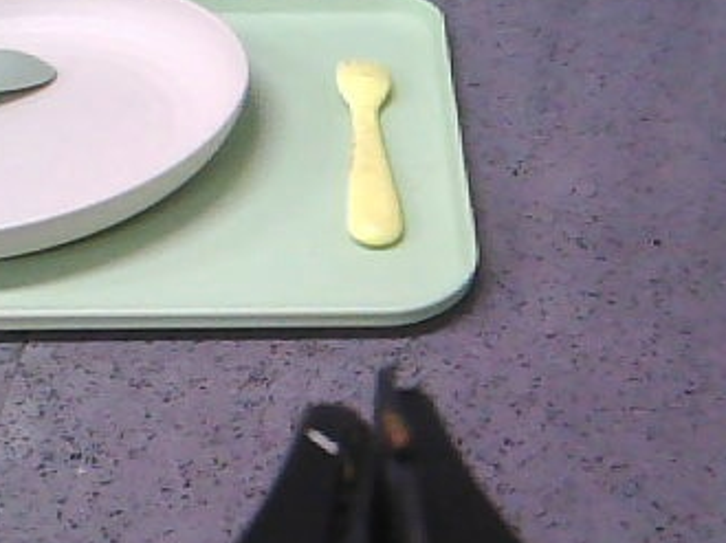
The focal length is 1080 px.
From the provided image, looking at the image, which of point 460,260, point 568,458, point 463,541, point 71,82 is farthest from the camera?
point 71,82

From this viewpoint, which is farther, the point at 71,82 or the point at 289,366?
the point at 71,82

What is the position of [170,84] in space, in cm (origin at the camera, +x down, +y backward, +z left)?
(-8.9, -51.1, 9.2)

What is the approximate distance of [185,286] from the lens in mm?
405

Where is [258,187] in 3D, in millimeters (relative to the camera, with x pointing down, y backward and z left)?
(-35, -454, 44)

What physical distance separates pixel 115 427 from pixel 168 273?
75 millimetres

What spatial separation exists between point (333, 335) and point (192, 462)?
0.237 feet

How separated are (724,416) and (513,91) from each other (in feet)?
0.717

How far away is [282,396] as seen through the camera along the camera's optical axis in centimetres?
36.5

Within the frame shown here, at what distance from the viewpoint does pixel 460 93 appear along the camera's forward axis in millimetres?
522

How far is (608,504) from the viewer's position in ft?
1.079

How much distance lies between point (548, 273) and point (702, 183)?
0.309ft

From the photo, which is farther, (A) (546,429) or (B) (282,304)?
(B) (282,304)

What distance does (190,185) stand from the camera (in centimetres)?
45.6

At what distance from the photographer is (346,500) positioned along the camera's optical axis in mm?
92

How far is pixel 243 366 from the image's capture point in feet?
1.235

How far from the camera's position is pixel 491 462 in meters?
0.341

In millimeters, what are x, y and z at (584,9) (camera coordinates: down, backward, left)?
(-145, -594, -123)

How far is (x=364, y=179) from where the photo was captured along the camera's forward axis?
449 mm

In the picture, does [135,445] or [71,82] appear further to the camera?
[71,82]

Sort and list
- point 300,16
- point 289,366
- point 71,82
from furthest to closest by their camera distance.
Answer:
1. point 300,16
2. point 71,82
3. point 289,366

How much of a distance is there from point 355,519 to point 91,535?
0.827ft

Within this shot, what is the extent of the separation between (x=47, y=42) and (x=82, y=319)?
0.716 feet
